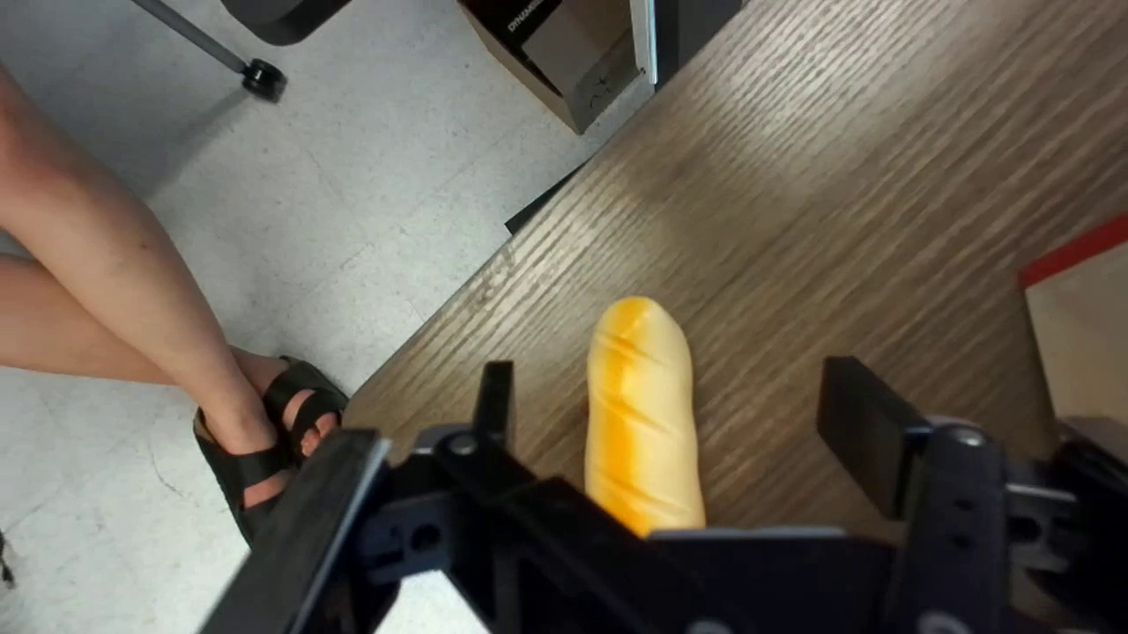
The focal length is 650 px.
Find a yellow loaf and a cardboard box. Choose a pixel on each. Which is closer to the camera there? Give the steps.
Yellow loaf: at (640, 465), depth ~ 17.1 cm
Cardboard box: at (561, 42), depth ~ 74.9 cm
Depths: 17.1 < 74.9
Closer to the camera: yellow loaf
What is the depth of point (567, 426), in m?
0.21
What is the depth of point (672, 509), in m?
0.17
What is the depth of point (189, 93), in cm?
99.8
